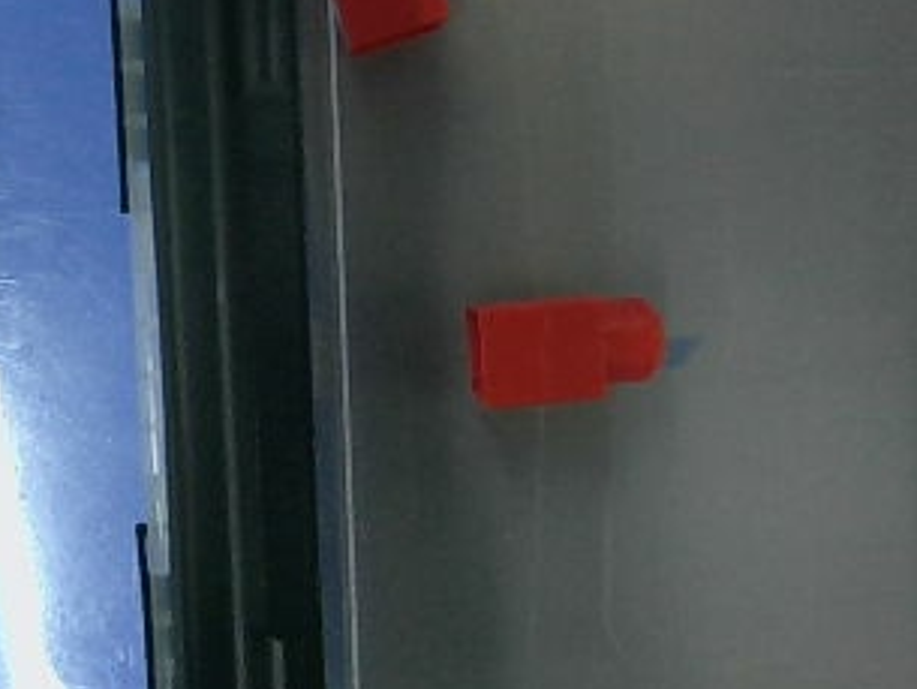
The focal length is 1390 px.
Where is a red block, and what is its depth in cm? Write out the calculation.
Pixel: (539, 353)
Opposite edges: (469, 358), (661, 343)
Apparent size = √((661 - 469)² + (358 - 343)²) = 193 px
True size ≈ 6.0 cm
Depth = focal length · true size / apparent size = 1390 · 6.0 / 193 = 43.2 cm
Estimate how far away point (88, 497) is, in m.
0.47
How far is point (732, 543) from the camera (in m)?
0.46
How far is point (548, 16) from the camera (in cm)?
44.7
